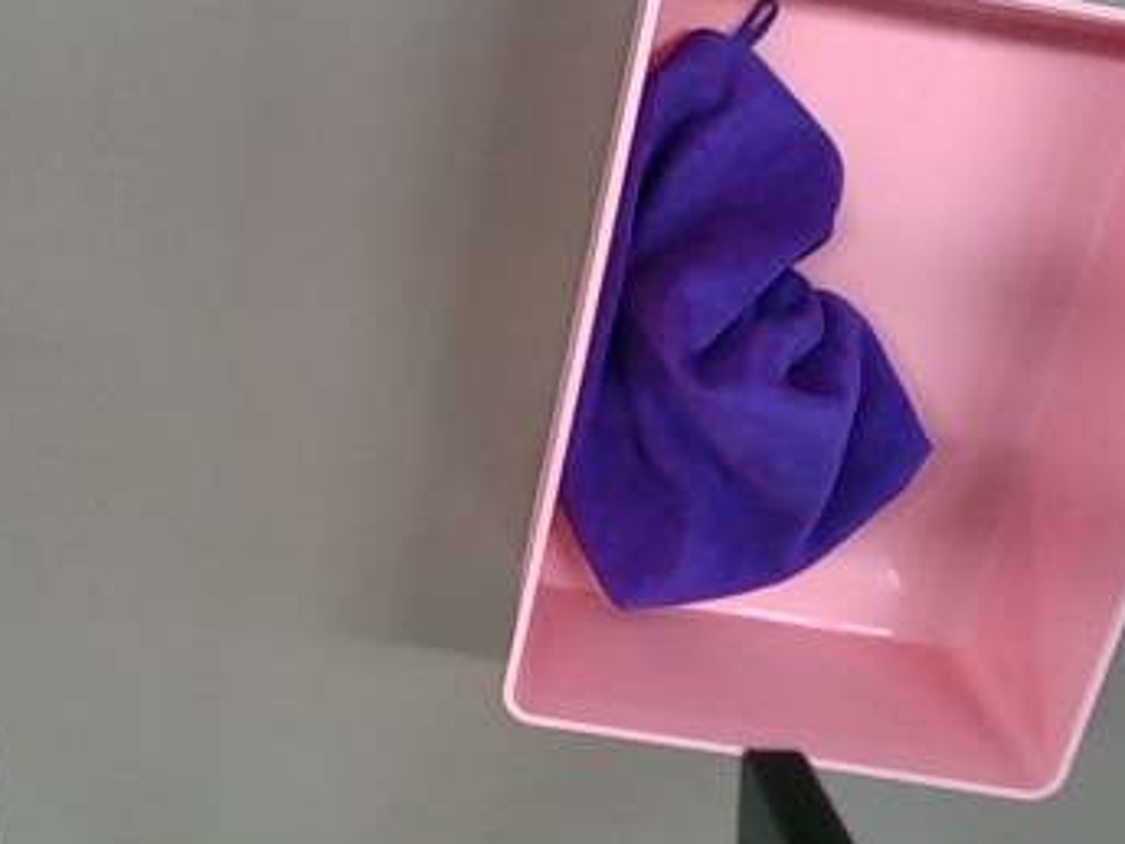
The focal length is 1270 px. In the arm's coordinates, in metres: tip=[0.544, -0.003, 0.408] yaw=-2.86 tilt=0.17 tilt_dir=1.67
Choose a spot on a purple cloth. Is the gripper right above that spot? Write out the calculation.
Purple cloth: pixel (750, 423)
Going straight down, the gripper lands at: (456, 185)
Error right in the image ≈ 0.124 m
Error up in the image ≈ -0.091 m
Image right, in the arm's axes = (cos(yaw), sin(yaw)) = (cos(-2.86), sin(-2.86)) = (-0.961, -0.278)
Image up, in the arm's axes = (-sin(yaw), cos(yaw)) = (0.278, -0.961)
Move = error right × image right + error up × image up = 0.124 × (-0.961, -0.278) + (-0.091) × (0.278, -0.961) = (-0.144, 0.053) m
Goal = tip + move = (0.544, -0.003) + (-0.144, 0.053) = (0.400, 0.050) m
Distance to move = √((-0.144)² + 0.053²) = 0.153 m
Lined up (within 0.02 m)? 0.153 ≥ 0.02, so no
